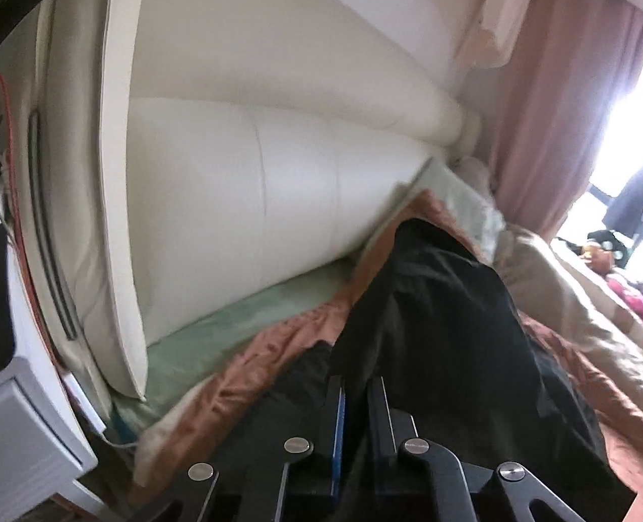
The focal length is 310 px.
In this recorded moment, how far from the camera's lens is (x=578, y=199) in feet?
3.725

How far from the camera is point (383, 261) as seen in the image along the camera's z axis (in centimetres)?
80.6

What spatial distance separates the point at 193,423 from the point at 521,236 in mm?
1268

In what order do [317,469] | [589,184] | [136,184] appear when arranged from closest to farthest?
[317,469] → [136,184] → [589,184]

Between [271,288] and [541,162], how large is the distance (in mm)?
1412

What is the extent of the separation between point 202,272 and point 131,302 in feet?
0.421

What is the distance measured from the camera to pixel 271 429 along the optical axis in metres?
0.360

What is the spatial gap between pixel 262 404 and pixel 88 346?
263 millimetres

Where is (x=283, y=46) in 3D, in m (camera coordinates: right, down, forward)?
(-0.073, -0.372, 0.436)

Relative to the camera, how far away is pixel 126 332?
13.12 inches

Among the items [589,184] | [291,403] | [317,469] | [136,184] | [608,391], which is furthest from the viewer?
[589,184]

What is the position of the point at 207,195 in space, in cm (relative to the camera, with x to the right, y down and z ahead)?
(-16.3, -9.6, 41.4)

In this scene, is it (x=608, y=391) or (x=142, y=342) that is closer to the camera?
(x=142, y=342)

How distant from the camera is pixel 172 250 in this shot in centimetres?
39.7

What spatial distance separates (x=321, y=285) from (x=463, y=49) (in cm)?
124.6

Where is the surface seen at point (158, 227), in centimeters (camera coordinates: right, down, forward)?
(-21.6, -5.0, 36.9)

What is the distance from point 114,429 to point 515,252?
1.285 metres

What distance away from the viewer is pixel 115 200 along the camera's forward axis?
283mm

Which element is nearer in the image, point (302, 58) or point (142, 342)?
point (142, 342)

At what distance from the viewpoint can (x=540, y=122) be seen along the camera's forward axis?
3.703ft

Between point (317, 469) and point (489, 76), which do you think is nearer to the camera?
point (317, 469)

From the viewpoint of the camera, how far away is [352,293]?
780 mm

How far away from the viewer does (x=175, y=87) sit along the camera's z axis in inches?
13.53
